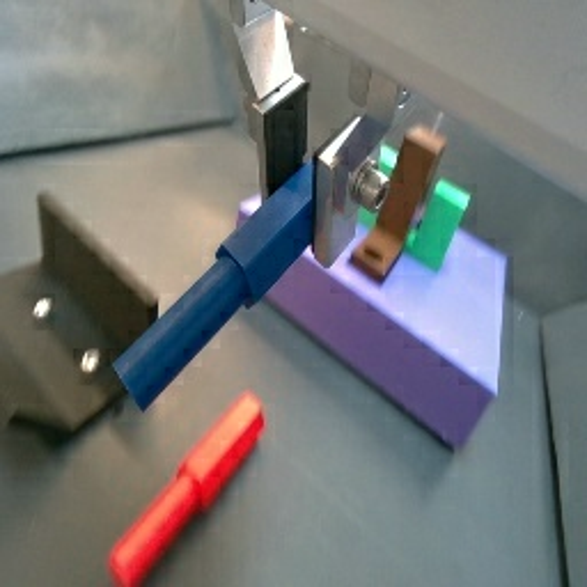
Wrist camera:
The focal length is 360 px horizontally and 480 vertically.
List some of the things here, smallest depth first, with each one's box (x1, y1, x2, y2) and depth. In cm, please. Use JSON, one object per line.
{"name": "red plastic peg", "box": [110, 392, 264, 587], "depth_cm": 19.6}
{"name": "black metal bracket", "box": [0, 195, 158, 433], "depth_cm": 24.5}
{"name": "purple box", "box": [266, 227, 507, 447], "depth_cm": 26.5}
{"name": "brown L-shaped block", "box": [351, 126, 445, 282], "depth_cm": 30.8}
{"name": "green plastic block", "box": [358, 144, 470, 271], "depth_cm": 33.8}

